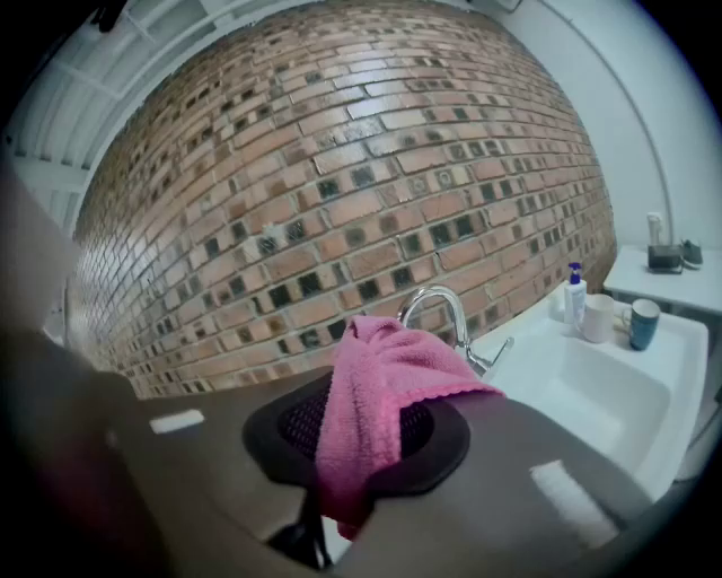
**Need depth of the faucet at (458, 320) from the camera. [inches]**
The faucet at (458, 320) has a depth from the camera of 12.2 in.

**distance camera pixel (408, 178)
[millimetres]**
Looking through the camera, pixel (408, 178) is about 334 mm away.

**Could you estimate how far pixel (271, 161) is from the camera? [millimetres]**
In this image, the depth of pixel (271, 161) is roughly 316 mm.

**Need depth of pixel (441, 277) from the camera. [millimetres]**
Pixel (441, 277) is at a depth of 369 mm.

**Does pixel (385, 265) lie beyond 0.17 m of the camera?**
yes

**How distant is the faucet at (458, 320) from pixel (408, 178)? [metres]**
The vector from pixel (408, 178) to the faucet at (458, 320) has a length of 0.318 m.

